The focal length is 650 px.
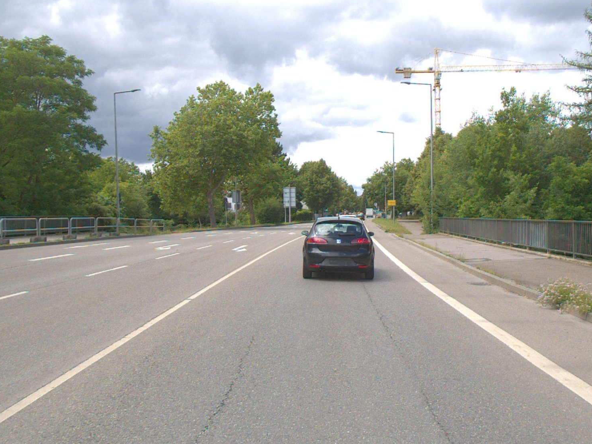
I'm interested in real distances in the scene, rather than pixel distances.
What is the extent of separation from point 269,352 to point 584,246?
12626 millimetres

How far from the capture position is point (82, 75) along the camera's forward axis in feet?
135

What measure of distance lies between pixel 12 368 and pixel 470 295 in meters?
8.45

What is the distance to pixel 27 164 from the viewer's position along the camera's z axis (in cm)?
4017

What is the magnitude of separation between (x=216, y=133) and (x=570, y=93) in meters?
35.4

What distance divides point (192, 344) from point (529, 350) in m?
3.90

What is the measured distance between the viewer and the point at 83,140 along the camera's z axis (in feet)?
145

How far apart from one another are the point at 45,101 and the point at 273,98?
2993 cm

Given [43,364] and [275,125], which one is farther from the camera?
[275,125]

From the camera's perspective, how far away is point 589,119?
1468 inches

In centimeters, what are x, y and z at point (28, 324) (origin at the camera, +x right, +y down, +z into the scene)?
(-362, 132, 899)

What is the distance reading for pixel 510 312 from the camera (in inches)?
399

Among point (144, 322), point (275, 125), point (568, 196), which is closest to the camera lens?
point (144, 322)

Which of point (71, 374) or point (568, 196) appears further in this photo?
point (568, 196)

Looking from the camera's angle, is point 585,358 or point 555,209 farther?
point 555,209

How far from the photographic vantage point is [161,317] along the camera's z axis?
9.55 m

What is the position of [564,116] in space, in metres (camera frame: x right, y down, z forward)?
(16.73, -6.27, 39.34)

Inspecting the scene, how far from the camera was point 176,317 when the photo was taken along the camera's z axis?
9648 millimetres

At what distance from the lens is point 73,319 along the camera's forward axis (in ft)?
30.9

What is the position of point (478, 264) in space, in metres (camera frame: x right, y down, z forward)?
(5.01, 1.12, 17.53)

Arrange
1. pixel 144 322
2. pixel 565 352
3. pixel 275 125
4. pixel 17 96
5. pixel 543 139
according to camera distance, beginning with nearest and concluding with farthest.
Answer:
pixel 565 352 < pixel 144 322 < pixel 17 96 < pixel 543 139 < pixel 275 125

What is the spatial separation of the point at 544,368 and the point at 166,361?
12.6 feet

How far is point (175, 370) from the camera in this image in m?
6.35
